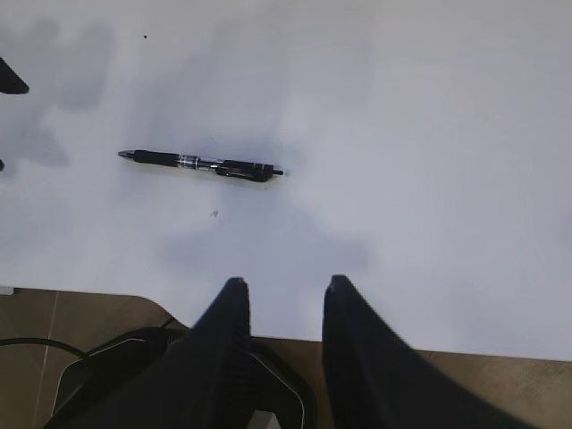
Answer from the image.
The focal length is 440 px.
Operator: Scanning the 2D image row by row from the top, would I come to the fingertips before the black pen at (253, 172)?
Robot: No
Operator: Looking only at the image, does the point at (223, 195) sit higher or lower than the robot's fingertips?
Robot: Higher
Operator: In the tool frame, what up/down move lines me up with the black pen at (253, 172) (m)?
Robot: 0.061 m down
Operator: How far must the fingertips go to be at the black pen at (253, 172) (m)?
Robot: About 0.258 m
